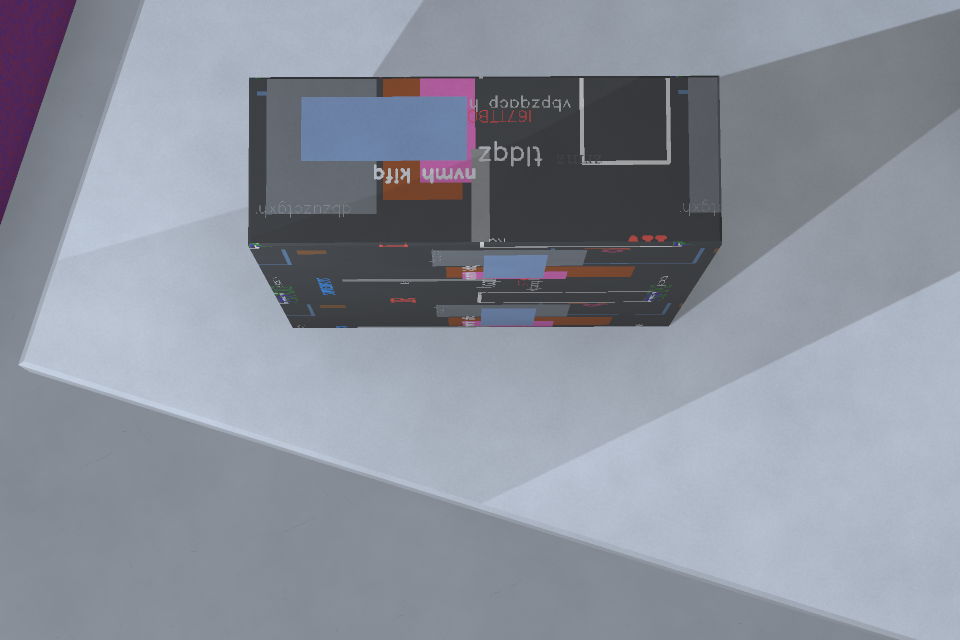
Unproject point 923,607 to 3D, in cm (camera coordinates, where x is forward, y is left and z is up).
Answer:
(100.1, -17.3, -11.2)

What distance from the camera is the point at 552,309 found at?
960 mm

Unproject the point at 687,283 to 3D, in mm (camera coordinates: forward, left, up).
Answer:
(892, -72, 13)

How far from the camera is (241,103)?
1.024 m

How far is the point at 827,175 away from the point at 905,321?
0.216 ft

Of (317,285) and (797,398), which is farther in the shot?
(797,398)

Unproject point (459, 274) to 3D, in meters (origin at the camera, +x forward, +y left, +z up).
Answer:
(0.867, 0.007, 0.015)

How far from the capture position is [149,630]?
1.855 meters

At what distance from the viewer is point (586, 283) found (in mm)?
891

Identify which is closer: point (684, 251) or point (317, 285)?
point (684, 251)

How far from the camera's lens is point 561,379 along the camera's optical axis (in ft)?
3.318

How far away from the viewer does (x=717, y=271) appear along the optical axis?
3.337 ft

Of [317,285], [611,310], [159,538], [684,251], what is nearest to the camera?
[684,251]

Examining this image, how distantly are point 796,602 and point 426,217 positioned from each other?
0.922 ft

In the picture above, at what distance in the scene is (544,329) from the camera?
1014mm

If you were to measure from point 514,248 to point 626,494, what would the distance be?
0.220 metres

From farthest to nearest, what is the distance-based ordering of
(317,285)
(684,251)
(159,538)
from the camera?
(159,538), (317,285), (684,251)

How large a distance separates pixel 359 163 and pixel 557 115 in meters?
0.064

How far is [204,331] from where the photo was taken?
39.87 inches

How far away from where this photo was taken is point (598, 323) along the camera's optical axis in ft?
3.290

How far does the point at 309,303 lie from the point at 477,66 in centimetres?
14.3
